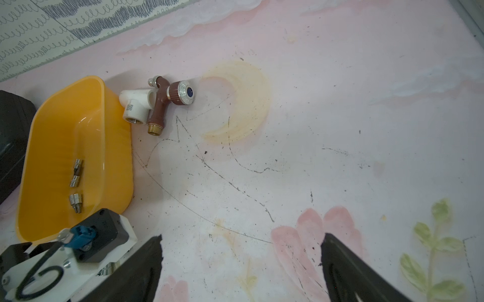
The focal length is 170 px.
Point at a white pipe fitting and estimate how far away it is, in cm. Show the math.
Position in the image: (137, 101)
Edge pixels: (123, 106), (153, 106)
Apparent size = 153 − 123 = 30 px
Actual size ≈ 5.0 cm
Depth = focal length × actual size / apparent size = 170 × 5.0 / 30 = 28.3 cm
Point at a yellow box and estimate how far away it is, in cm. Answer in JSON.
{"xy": [79, 127], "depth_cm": 36.2}
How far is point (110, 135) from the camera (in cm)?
26.4
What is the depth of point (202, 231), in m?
0.244
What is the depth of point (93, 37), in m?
0.467
